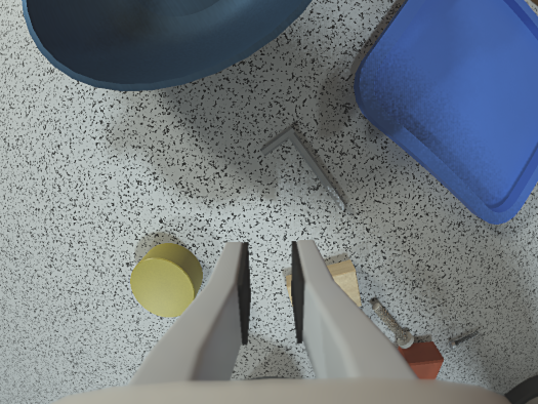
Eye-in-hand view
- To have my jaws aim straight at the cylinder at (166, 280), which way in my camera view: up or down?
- down
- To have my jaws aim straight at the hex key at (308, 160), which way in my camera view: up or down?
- up
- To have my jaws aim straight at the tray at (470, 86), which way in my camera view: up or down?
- up
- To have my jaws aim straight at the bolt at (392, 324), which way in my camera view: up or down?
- down
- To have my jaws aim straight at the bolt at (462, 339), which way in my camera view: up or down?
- down
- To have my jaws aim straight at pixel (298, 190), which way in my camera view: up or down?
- up
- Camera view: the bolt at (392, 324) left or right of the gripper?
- right
